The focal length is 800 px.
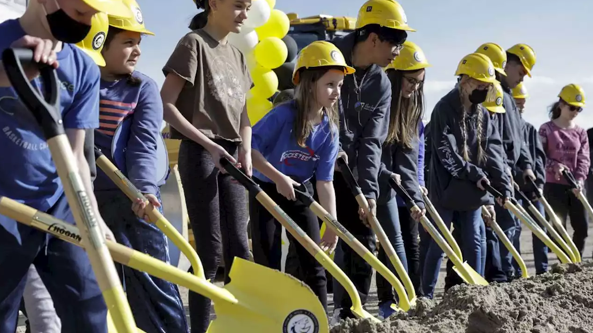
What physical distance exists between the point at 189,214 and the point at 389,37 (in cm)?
204

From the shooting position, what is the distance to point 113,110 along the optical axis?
12.1 ft

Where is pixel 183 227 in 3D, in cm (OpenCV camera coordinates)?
(-94, 51, 667)

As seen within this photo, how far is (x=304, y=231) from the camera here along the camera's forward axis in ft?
15.2

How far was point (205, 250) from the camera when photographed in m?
4.21

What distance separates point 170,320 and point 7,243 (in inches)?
45.1

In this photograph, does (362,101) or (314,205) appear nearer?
(314,205)

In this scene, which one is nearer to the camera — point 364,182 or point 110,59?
point 110,59

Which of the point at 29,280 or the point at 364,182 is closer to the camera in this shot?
the point at 29,280

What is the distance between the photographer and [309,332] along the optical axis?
3369mm

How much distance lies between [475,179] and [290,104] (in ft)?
7.55

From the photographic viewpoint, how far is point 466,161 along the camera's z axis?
6.67 m

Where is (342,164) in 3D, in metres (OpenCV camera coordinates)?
(0.30, -0.01, 5.26)

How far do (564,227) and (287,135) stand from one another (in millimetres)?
4717

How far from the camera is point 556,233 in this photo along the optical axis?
23.1 ft

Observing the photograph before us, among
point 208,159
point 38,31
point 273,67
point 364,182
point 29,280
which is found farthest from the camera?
point 273,67

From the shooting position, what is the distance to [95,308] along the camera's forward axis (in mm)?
2829

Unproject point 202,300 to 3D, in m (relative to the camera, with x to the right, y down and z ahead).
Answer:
(-0.49, 0.69, 4.17)

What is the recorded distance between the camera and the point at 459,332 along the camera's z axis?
13.1ft

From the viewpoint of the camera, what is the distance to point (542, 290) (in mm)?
5060

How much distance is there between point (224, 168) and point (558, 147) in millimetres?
6055

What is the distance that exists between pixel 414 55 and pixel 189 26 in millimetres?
2115

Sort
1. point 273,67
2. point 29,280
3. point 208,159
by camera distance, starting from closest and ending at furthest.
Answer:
1. point 29,280
2. point 208,159
3. point 273,67
